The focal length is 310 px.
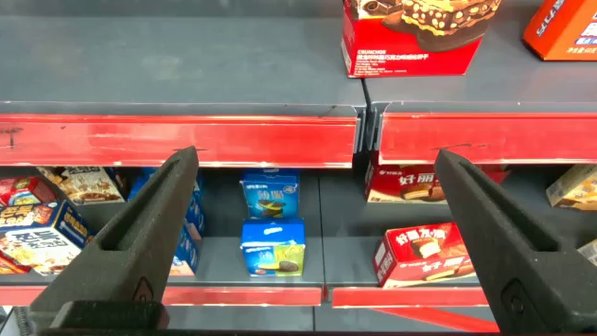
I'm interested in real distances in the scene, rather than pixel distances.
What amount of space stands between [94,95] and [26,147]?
6.6 cm

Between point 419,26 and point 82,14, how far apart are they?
331 mm

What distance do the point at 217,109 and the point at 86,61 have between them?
13.3 centimetres

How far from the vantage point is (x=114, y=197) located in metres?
0.619

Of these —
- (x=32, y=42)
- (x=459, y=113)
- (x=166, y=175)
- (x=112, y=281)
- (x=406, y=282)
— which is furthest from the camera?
(x=406, y=282)

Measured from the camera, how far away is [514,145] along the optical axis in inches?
9.60

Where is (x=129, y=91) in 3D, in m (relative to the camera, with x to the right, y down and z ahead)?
(-0.131, -0.059, 0.238)

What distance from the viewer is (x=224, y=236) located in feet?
1.953

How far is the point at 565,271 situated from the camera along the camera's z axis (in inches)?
2.78

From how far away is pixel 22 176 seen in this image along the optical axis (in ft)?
1.937

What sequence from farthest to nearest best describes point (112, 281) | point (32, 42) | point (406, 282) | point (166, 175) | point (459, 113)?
point (406, 282) > point (32, 42) > point (459, 113) > point (166, 175) > point (112, 281)

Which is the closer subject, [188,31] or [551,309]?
[551,309]

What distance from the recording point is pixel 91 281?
6.5 cm

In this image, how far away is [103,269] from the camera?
68mm

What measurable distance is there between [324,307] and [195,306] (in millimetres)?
251

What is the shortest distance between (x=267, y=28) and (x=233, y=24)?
0.035 m

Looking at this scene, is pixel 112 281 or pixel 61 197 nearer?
pixel 112 281

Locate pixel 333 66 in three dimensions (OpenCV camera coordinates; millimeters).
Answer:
(30, -86, 264)

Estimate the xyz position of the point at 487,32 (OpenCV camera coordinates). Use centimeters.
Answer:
(17.9, -12.8, 29.2)

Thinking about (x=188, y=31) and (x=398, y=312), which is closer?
(x=188, y=31)

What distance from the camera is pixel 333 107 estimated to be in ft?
0.766

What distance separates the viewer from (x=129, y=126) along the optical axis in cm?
22.9

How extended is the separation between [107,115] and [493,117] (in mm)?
289
